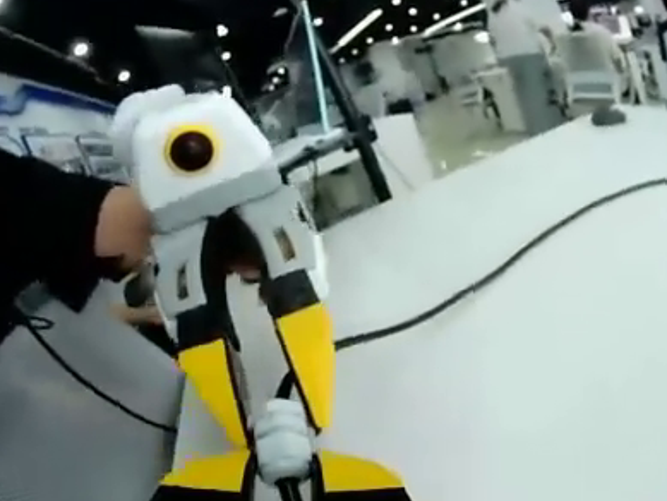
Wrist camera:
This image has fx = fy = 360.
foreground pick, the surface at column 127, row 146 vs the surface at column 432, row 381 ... the surface at column 127, row 146
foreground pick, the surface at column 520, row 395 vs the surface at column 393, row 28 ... the surface at column 520, row 395
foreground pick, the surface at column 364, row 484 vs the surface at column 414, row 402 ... the surface at column 364, row 484
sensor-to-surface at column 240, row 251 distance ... 21 cm
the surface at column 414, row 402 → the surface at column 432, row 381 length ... 2 cm
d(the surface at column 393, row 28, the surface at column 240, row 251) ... 578 cm
